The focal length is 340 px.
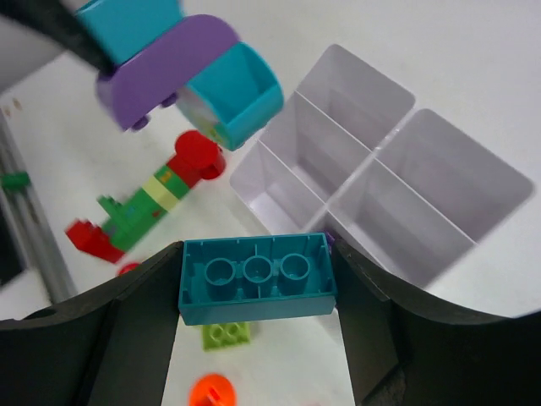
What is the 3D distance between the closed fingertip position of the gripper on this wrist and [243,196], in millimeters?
222

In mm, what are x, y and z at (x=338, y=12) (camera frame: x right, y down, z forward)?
(97, -281, 482)

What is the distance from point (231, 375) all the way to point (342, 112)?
0.287 meters

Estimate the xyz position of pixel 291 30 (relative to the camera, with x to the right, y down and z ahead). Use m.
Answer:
(0.028, -0.255, 0.485)

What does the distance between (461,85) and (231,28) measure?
36.2 cm

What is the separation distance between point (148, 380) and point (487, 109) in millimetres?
431

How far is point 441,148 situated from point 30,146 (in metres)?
0.546

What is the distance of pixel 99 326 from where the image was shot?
72mm

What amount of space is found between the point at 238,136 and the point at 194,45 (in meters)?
0.041

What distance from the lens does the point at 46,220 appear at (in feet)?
1.433

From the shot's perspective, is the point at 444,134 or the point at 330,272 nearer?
the point at 330,272

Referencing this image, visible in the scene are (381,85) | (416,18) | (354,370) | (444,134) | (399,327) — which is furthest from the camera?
(416,18)

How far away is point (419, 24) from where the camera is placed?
0.445 meters

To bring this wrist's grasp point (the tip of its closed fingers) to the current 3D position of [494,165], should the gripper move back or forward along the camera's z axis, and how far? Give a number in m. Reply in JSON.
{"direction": "forward", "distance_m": 0.073}

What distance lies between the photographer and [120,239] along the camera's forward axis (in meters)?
0.371

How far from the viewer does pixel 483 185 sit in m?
0.242

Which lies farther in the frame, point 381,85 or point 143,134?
point 143,134

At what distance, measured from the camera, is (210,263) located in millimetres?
141

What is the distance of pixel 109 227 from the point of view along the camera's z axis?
374mm

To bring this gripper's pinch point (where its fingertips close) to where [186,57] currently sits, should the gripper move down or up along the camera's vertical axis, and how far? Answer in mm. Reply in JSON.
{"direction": "up", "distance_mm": 79}

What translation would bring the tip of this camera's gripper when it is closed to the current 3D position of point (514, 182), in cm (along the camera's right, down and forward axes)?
(16.4, -3.4, 6.7)

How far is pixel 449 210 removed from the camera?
29.6 cm

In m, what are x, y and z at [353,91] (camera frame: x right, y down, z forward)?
(0.076, -0.105, 0.309)

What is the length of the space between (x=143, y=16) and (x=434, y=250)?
0.257m

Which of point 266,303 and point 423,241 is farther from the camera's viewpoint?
point 423,241

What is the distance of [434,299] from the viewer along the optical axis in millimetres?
82

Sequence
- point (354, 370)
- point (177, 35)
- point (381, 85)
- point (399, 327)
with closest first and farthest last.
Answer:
point (399, 327) → point (354, 370) → point (177, 35) → point (381, 85)
